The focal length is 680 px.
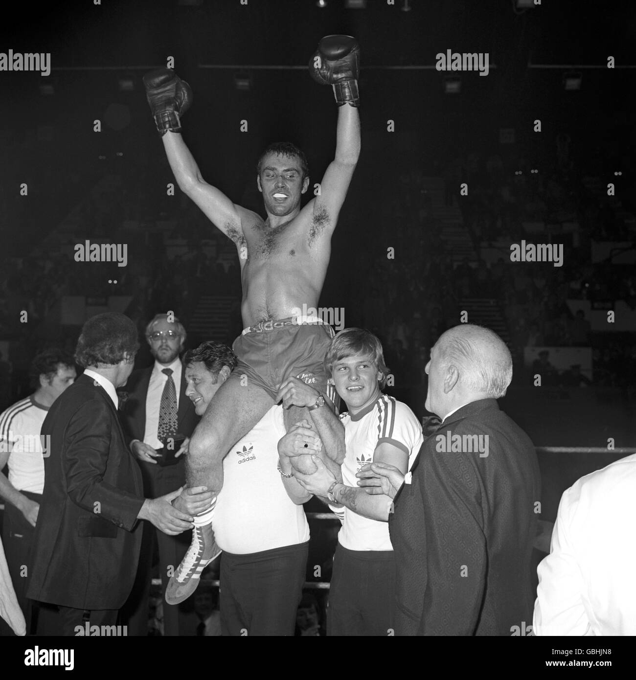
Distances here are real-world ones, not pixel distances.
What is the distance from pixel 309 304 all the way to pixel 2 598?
1.60 metres

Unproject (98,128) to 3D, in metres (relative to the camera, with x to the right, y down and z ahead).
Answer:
(-1.52, -1.46, 4.72)

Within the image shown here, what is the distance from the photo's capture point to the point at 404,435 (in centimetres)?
215

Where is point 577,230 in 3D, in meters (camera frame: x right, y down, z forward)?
(3.55, -1.51, 9.35)

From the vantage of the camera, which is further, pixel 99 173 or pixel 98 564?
pixel 99 173

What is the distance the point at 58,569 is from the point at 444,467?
4.71 ft

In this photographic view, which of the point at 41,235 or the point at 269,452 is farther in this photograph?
the point at 41,235

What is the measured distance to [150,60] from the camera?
7.02m

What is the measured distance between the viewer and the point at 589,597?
4.23 ft

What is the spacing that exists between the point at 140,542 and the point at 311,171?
297 inches

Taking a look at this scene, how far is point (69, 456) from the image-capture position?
2307 mm

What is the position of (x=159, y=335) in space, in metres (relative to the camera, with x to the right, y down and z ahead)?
(-0.82, -0.02, 3.52)

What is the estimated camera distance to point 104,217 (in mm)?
9828

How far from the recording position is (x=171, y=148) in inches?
111

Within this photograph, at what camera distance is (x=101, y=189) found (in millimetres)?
11148

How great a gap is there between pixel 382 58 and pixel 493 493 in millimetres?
7859

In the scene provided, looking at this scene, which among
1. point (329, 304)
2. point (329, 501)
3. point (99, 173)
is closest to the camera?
point (329, 501)

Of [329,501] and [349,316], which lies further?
[349,316]

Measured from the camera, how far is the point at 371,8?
724 cm

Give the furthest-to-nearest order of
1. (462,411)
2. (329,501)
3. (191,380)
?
(191,380) → (329,501) → (462,411)

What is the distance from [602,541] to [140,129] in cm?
1025

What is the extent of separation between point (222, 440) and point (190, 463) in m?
0.14

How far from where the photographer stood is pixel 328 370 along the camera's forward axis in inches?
95.3
